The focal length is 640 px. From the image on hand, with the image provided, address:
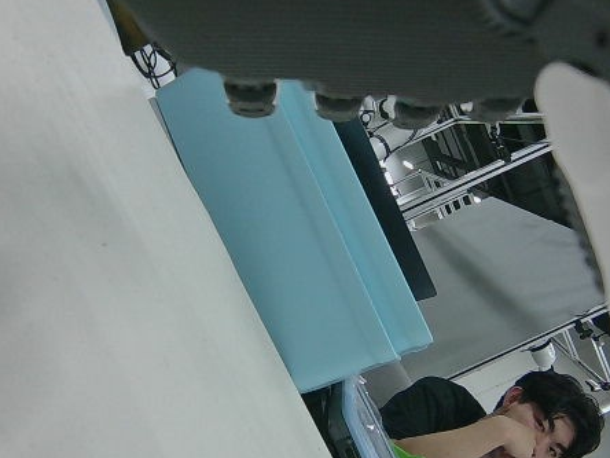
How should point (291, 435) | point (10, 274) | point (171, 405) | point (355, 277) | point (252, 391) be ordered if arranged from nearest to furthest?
point (10, 274) → point (171, 405) → point (252, 391) → point (291, 435) → point (355, 277)

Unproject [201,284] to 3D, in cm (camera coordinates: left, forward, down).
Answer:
(6.2, 38.7, 3.3)

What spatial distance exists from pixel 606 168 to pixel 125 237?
259 mm

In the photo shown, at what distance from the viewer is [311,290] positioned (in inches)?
19.87

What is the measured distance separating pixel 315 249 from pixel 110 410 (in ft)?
1.003

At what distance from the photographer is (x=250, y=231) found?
520 millimetres

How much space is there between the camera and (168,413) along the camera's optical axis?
258 mm

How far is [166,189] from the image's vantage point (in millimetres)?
411

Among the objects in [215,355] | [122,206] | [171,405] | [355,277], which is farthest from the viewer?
[355,277]

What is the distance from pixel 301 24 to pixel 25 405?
140 millimetres

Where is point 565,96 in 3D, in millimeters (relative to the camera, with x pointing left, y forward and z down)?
(-32, 77, -16)

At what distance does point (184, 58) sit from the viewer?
0.091m

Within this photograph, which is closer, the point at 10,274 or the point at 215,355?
the point at 10,274

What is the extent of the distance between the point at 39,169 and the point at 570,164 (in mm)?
216

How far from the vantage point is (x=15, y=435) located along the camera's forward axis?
16.5 centimetres

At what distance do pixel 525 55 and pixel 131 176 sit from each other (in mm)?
296

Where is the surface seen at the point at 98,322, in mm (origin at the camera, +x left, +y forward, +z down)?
(75, 237, 34)

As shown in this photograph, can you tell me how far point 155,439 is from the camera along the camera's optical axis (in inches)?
9.34

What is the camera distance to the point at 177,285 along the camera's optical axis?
1.127ft

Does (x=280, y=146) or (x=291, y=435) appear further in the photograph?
(x=280, y=146)

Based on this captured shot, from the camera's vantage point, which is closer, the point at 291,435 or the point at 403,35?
the point at 403,35

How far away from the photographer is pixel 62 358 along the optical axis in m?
0.203

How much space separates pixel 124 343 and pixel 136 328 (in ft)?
0.058
